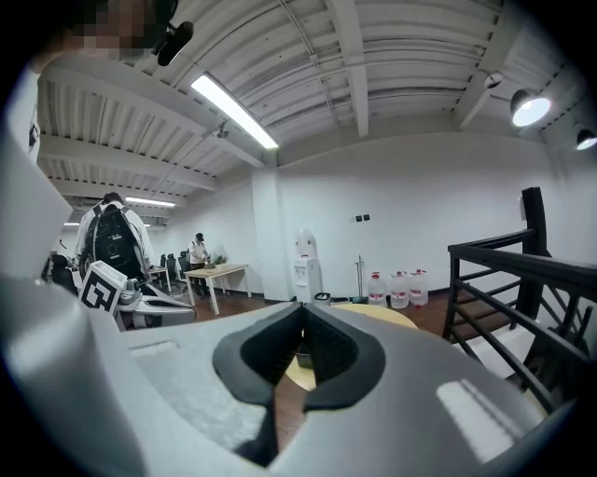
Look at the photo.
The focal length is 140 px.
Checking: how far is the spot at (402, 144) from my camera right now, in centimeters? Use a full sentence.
From the viewpoint of this photo, the spot at (402, 144) is 173 centimeters away.
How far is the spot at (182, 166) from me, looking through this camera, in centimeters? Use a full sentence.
The estimated depth of the spot at (182, 166) from the camera is 221 centimeters.
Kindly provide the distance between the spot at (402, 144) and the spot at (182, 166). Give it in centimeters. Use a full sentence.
A string stretched from the spot at (402, 144) to the spot at (182, 166) would measure 412 centimeters.
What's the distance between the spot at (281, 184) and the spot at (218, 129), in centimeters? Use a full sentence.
Measured in 3D, the distance from the spot at (281, 184) to the spot at (218, 129) is 142 centimeters.
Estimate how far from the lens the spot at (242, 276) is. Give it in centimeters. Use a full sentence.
From the viewpoint of this photo, the spot at (242, 276) is 281 centimeters away.
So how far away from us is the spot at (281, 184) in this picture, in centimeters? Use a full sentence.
The distance between the lens and the spot at (281, 184) is 250 centimeters.
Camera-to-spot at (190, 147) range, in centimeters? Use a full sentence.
From where the picture was taken, the spot at (190, 147) is about 180 centimeters away.
